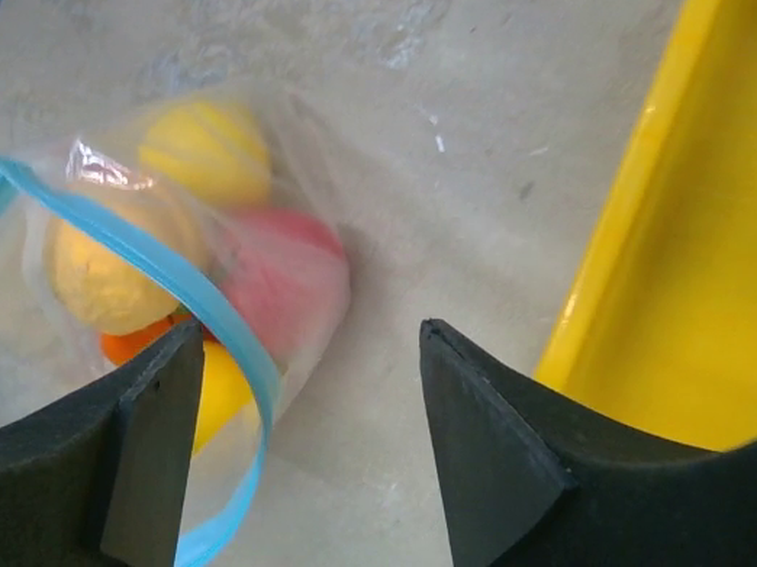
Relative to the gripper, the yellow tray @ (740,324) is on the right.
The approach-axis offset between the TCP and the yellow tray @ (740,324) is 2.8 inches.
